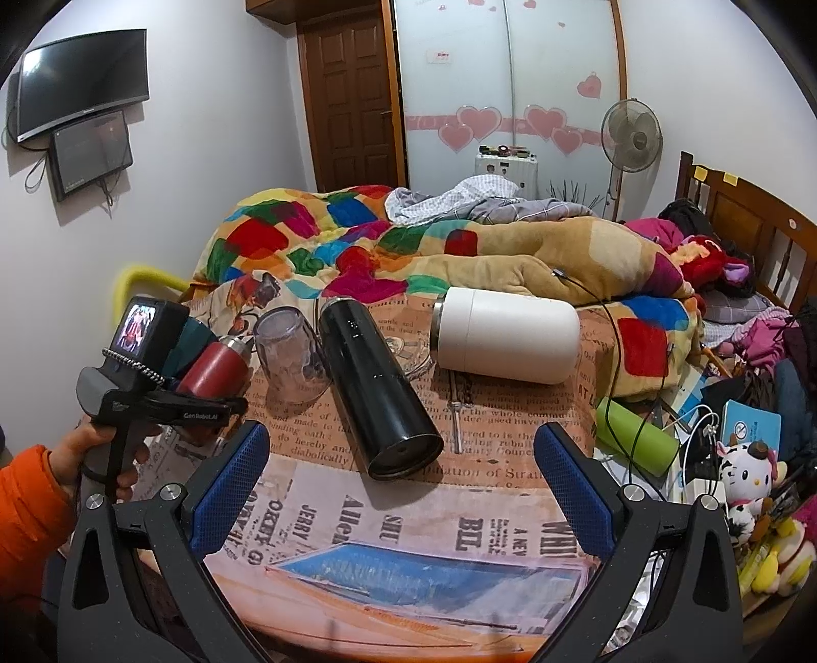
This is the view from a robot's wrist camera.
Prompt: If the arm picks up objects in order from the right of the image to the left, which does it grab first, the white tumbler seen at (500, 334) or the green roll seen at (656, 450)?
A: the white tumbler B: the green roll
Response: B

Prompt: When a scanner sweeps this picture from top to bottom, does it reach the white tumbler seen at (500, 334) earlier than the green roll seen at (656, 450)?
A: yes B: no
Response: A

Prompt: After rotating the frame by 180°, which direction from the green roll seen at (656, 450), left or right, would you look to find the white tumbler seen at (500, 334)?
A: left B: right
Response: B

